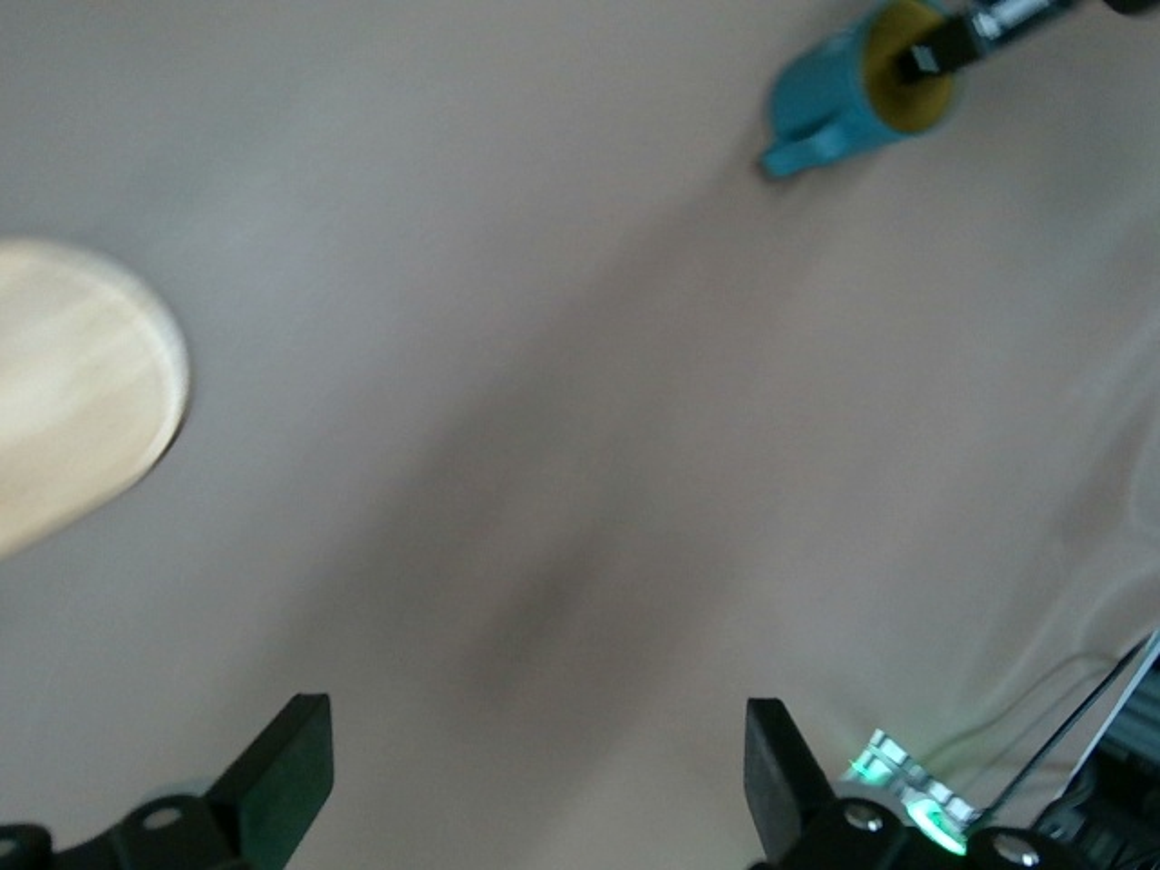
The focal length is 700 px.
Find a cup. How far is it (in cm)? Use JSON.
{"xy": [840, 104], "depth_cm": 41.9}
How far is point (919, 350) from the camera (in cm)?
56.2
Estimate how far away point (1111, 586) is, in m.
0.685
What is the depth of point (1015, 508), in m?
0.624
